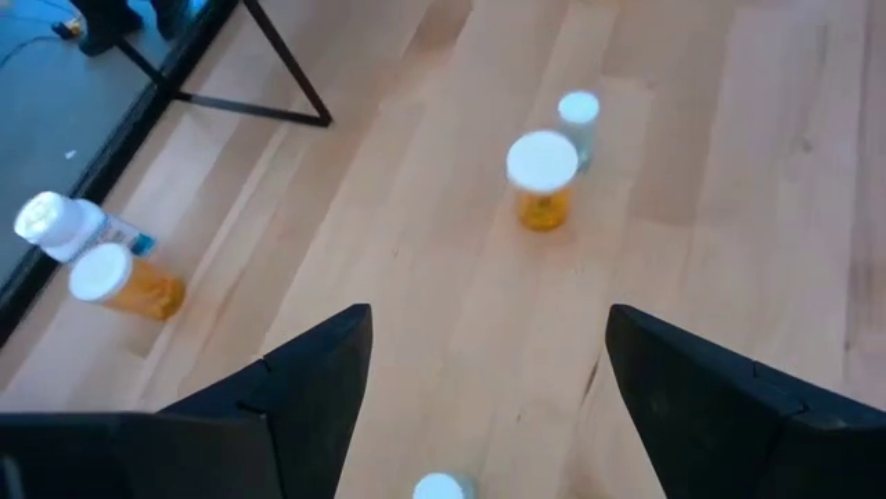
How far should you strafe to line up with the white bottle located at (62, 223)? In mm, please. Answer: left 301 mm
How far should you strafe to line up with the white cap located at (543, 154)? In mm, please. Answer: right 52 mm
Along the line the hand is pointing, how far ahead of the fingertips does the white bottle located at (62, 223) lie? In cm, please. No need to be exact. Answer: 22 cm
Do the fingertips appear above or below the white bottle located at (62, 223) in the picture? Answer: below
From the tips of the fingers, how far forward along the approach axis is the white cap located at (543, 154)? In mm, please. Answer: 199 mm
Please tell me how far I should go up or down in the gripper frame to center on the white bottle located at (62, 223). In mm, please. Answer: down 38 mm
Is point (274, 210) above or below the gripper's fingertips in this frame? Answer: above
